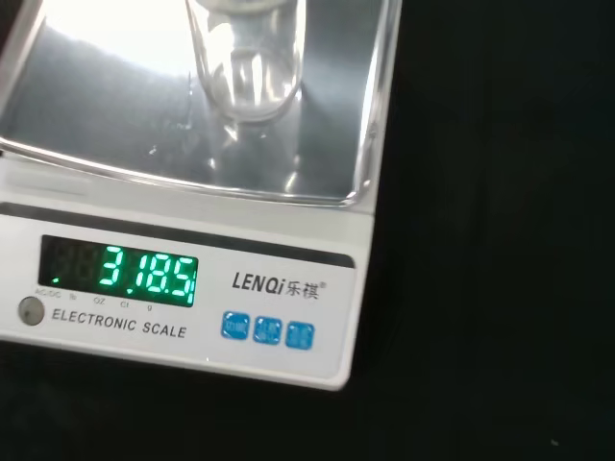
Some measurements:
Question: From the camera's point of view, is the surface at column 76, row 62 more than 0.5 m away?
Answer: No.

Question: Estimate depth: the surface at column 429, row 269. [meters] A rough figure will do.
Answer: 0.35

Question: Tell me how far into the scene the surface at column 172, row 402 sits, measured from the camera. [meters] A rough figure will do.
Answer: 0.32

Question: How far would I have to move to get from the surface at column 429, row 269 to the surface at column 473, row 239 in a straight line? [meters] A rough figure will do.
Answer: 0.03

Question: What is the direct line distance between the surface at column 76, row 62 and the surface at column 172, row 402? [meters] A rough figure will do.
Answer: 0.19

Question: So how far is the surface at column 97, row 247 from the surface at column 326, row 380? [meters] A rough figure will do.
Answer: 0.13

